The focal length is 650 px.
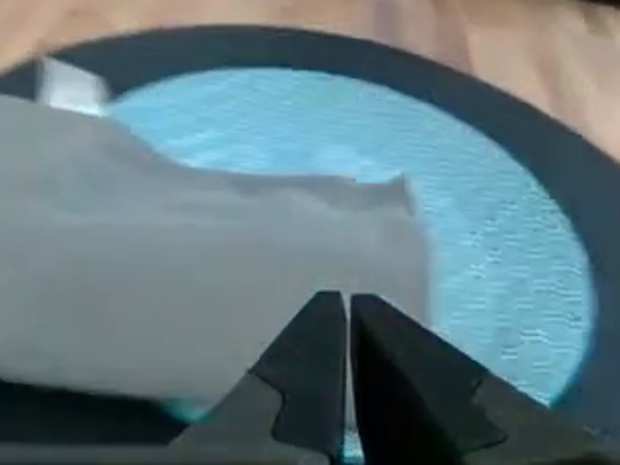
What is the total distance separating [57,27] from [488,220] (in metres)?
0.260

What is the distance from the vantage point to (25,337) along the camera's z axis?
18.4 cm

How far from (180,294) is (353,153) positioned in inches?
5.15

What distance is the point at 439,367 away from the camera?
0.077 m

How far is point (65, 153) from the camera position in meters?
0.238

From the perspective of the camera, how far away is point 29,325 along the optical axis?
18.6 centimetres

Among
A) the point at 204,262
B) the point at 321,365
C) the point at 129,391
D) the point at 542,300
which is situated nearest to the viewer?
the point at 321,365

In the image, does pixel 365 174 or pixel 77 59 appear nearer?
pixel 365 174

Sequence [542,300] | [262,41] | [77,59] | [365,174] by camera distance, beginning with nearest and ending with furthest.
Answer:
1. [542,300]
2. [365,174]
3. [77,59]
4. [262,41]

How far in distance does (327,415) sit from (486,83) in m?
0.374

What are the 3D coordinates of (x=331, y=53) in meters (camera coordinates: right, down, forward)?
(0.013, -0.109, 0.393)

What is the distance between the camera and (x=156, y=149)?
0.268 m

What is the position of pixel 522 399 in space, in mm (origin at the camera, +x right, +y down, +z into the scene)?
(23, 18, 70)

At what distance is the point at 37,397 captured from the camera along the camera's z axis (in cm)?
19.5

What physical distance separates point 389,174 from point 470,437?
0.239 metres

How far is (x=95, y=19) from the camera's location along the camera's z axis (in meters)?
0.380

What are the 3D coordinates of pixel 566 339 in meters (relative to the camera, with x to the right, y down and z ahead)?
(0.091, 0.038, 0.233)

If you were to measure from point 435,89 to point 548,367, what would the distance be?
20.6 centimetres

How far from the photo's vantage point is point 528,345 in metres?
0.231

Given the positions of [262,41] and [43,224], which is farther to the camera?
[262,41]

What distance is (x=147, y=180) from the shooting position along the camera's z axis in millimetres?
247

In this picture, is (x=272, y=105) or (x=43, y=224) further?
(x=272, y=105)

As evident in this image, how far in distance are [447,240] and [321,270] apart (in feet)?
0.254
